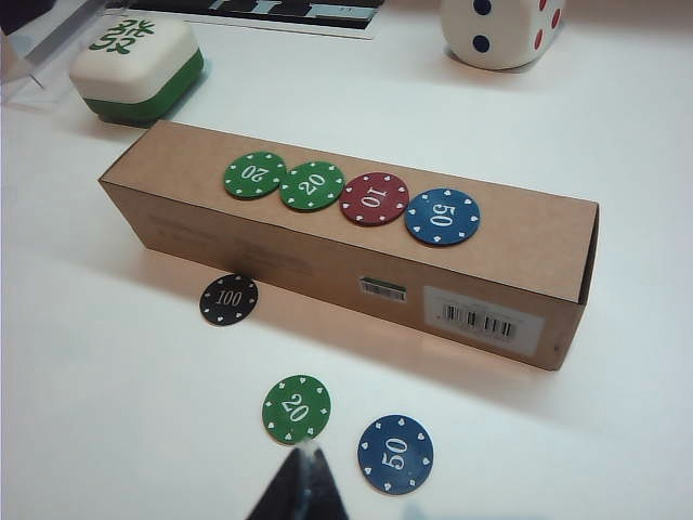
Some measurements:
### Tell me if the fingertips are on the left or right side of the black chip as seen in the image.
right

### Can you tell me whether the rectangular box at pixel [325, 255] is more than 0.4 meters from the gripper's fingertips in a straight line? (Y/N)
N

